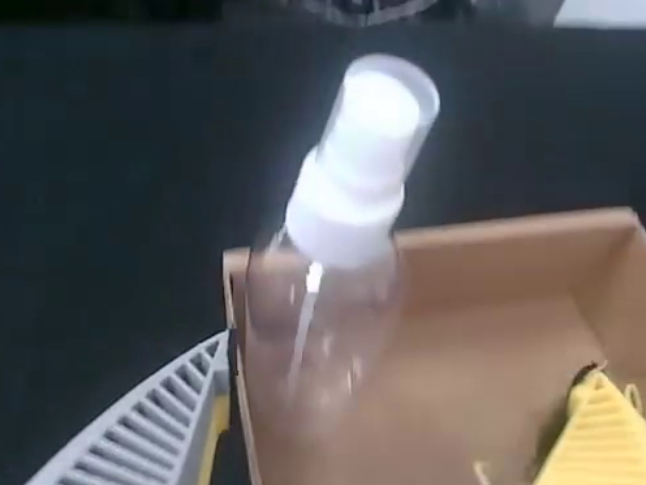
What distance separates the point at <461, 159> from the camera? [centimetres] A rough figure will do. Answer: 32
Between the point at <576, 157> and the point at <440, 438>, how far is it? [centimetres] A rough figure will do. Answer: 18
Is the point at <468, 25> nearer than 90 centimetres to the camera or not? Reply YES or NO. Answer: YES
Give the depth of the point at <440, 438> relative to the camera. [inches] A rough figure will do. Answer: 9
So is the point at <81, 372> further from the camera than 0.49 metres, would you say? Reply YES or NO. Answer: NO
